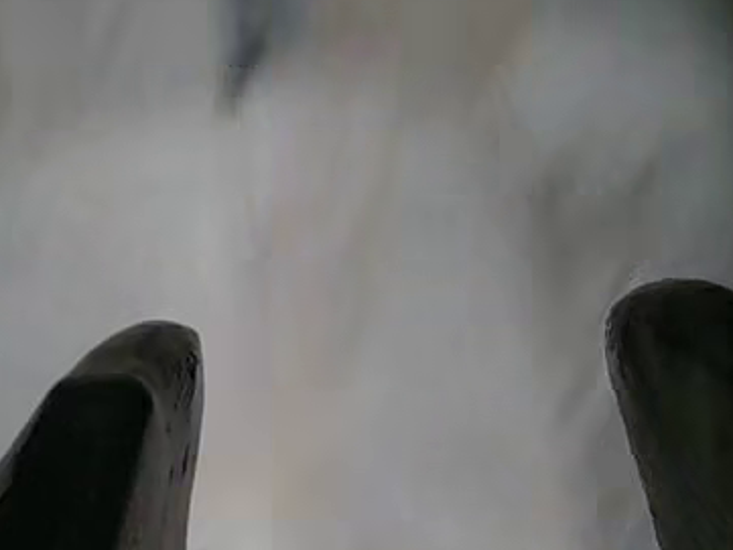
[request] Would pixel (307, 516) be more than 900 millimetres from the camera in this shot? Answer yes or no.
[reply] No
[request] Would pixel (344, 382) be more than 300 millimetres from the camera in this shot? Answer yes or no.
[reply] Yes
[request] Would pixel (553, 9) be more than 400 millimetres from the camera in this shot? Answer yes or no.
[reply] Yes
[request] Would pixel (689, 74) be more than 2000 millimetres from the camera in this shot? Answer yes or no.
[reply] No
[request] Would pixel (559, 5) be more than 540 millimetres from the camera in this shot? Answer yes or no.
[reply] Yes
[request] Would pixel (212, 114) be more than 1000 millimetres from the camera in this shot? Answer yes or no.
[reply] No
